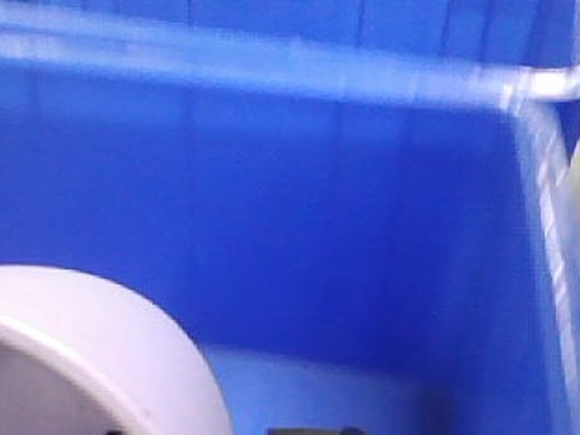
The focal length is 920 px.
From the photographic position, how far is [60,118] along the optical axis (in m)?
0.39

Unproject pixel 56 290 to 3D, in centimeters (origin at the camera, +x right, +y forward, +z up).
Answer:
(-2.9, 11.1, -0.9)

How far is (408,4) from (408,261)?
0.33 meters

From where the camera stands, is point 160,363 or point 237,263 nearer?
point 160,363

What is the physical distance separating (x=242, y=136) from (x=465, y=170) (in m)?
0.09

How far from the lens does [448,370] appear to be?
1.373 feet

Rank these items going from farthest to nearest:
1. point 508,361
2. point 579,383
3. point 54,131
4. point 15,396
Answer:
point 54,131
point 508,361
point 579,383
point 15,396

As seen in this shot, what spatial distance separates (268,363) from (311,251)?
73 mm

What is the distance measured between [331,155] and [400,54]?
0.34 metres

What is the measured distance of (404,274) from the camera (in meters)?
0.41

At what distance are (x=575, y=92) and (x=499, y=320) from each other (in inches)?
4.38

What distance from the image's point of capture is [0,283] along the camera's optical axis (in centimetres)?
10.1

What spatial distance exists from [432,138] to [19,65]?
17.4 centimetres

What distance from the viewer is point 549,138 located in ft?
1.10

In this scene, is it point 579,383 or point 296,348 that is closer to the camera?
point 579,383

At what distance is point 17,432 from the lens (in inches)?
6.52

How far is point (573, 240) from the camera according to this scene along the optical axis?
0.945ft

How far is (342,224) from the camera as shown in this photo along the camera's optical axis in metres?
0.40

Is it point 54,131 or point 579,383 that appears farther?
point 54,131

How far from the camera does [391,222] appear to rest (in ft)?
1.29

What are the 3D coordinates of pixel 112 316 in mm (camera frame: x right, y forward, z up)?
(-22, 113, -12)

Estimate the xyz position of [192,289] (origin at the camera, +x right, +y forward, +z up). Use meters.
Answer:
(-0.047, 0.436, -0.034)

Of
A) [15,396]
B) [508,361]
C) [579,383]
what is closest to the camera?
[15,396]
